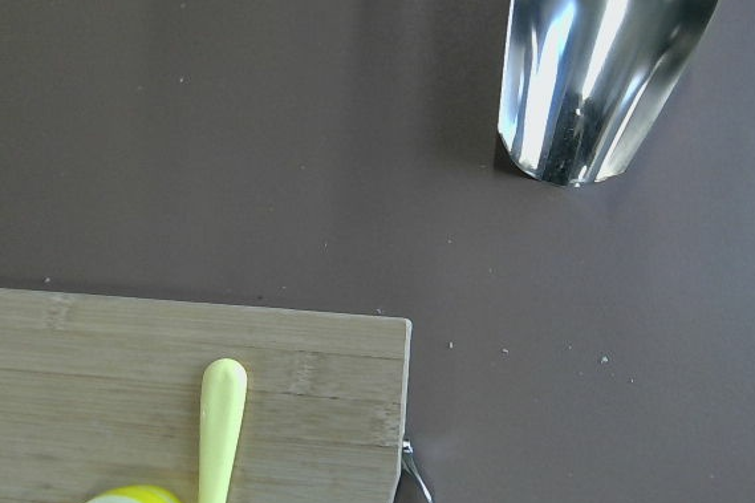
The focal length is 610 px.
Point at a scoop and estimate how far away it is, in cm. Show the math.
Location: (608, 20)
Edges: (506, 53), (683, 70)
Size in the image = √((683 − 506)² + (70 − 53)²) = 178 px
True size ≈ 8.7 cm
Distance = focal length × true size / size in the image = 610 × 8.7 / 178 = 29.8 cm
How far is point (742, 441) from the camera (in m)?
0.32
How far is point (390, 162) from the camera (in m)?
0.34
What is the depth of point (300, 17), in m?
0.34
